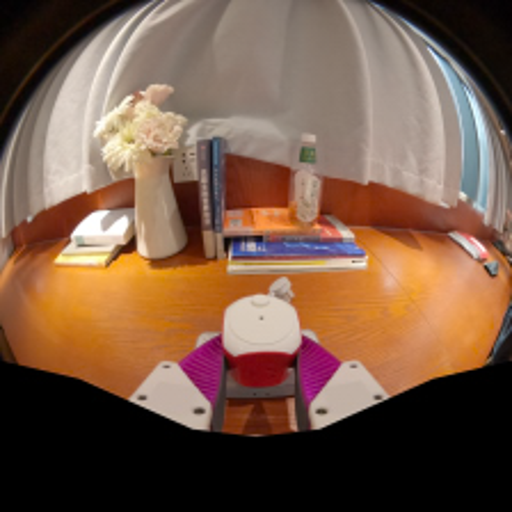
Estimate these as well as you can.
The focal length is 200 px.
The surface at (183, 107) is 13.7 inches above the work surface.
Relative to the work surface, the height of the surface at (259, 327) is 4.8 inches.
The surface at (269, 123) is 11.3 inches above the work surface.
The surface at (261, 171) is 6.1 inches above the work surface.
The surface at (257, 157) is 7.6 inches above the work surface.
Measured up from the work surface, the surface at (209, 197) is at 5.2 inches.
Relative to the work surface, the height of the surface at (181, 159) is 7.9 inches.
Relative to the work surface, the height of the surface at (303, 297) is 0.0 inches.
